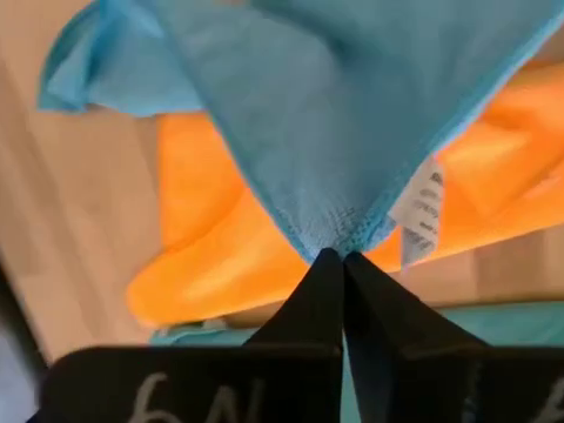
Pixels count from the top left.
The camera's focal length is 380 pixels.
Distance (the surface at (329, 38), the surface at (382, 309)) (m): 0.21
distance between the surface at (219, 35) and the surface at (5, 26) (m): 0.18
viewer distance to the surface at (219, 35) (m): 0.25
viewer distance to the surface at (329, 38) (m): 0.24
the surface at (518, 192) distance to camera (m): 0.23
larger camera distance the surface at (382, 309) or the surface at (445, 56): surface at (445, 56)
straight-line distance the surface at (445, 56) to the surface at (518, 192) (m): 0.09
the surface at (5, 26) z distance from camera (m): 0.31
